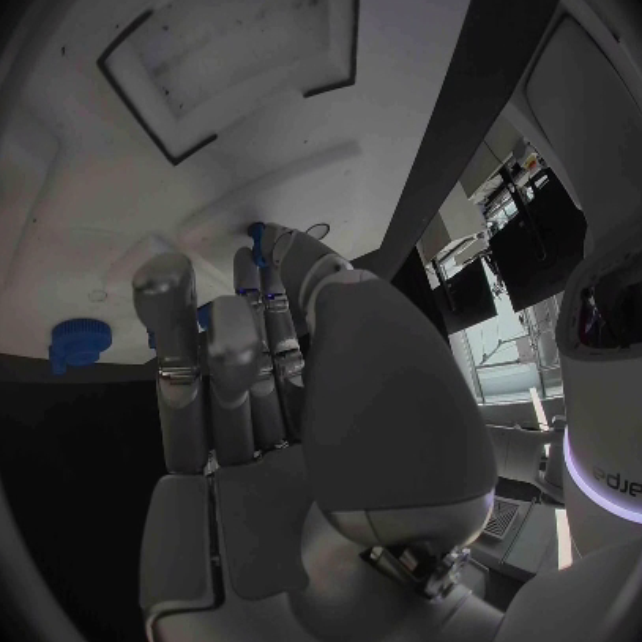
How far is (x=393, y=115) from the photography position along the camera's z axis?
3.65 inches

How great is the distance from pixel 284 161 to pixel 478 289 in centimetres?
167.1

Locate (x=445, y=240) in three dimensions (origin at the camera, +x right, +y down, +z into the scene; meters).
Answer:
(0.872, -0.450, 1.299)

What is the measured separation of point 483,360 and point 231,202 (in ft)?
14.71

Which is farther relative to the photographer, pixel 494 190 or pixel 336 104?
pixel 494 190

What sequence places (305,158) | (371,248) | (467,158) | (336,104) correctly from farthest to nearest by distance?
(371,248)
(467,158)
(305,158)
(336,104)

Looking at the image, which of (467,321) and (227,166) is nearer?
(227,166)

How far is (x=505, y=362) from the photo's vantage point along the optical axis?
2.85 meters

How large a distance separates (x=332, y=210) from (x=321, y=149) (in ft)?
0.16

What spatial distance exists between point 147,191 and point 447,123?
0.18 metres

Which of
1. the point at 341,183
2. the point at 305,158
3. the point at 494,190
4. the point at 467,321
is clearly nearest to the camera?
the point at 305,158

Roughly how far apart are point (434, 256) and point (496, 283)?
215.4cm

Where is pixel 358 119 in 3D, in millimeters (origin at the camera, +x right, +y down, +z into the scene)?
(19, -83, 89)

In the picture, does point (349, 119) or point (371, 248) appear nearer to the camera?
point (349, 119)

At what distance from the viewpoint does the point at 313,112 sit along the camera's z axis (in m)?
0.08

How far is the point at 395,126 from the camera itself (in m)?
0.10

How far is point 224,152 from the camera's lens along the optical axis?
78mm

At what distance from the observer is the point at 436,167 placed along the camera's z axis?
0.505ft

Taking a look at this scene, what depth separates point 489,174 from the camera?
68.0 cm

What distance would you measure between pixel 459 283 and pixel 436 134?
1660mm

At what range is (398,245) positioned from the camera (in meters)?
0.30

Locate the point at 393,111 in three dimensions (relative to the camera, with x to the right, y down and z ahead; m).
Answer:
(0.039, -0.091, 0.090)

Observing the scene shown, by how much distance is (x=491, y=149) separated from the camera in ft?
2.04
